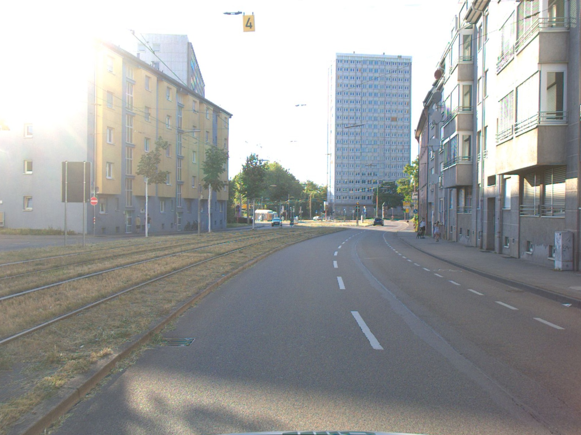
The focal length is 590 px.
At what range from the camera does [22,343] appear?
6.26 metres

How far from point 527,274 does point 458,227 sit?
2336 centimetres

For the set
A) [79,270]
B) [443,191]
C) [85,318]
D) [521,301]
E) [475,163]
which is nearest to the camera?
[85,318]

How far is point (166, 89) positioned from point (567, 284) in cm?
5238

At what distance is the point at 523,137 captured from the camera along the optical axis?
19.5 metres

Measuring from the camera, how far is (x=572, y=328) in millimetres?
8472

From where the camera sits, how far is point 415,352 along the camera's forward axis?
6790 mm

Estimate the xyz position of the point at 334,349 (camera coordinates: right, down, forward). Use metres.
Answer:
(0.51, 1.46, 6.81)

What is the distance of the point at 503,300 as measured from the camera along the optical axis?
11310 millimetres

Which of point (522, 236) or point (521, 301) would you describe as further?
point (522, 236)

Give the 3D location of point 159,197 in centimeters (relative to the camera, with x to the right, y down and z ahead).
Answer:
(-1334, -193, 6002)

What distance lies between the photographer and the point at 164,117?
5956cm

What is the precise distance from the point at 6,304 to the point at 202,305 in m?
2.94

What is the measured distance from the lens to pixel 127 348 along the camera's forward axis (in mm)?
6329

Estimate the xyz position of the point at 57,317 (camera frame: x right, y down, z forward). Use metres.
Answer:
(-3.14, 1.29, 7.98)

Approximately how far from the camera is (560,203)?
18627 millimetres

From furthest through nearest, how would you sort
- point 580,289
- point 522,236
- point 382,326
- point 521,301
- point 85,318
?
point 522,236, point 580,289, point 521,301, point 382,326, point 85,318

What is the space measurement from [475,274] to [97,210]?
3738 cm

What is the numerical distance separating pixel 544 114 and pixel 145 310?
1678 centimetres

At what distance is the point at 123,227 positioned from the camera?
52242mm

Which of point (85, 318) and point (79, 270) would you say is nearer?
point (85, 318)

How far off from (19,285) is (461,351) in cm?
764

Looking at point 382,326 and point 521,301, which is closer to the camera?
point 382,326
